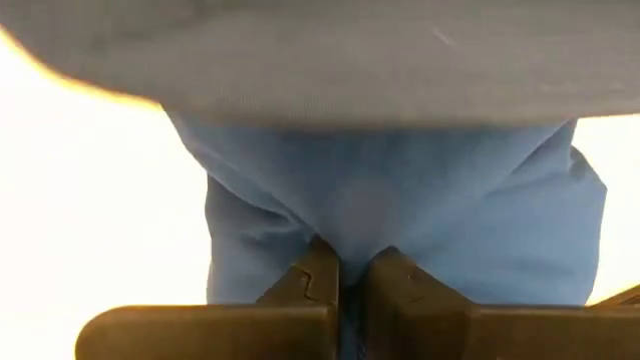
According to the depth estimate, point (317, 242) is 9 cm from the camera.
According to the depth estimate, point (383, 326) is 7 cm from the camera.
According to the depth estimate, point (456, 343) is 4 cm from the camera.
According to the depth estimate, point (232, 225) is 12 cm from the camera.
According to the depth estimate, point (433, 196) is 10 cm from the camera.
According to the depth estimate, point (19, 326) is 20 cm from the camera.
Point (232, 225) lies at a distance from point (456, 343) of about 9 cm.
